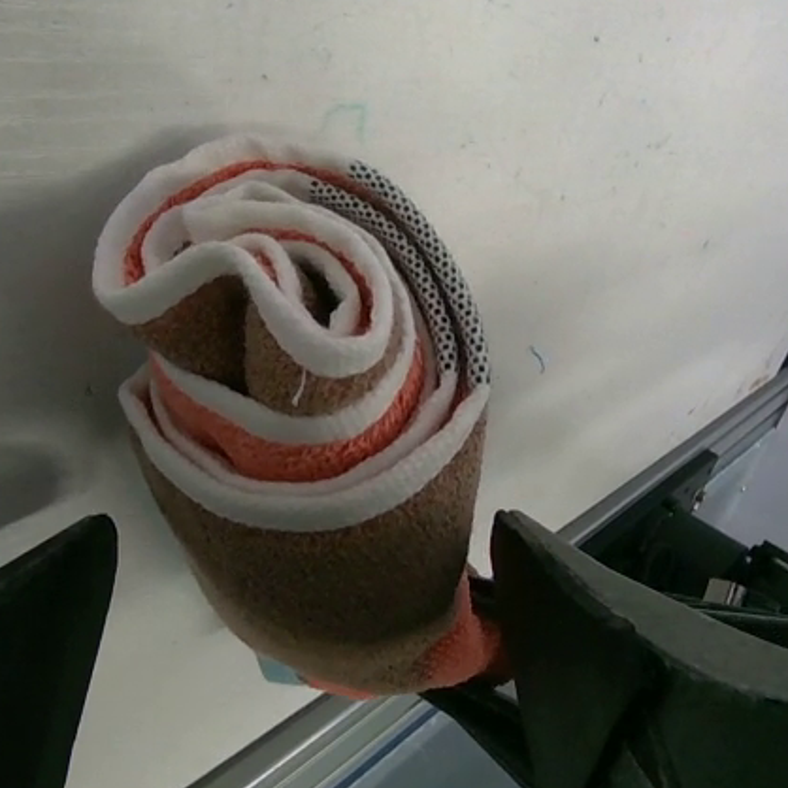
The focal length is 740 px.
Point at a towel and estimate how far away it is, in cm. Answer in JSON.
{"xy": [306, 398], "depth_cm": 10.5}
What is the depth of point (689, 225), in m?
0.324
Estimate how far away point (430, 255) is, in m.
0.113
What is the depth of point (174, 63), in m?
0.126
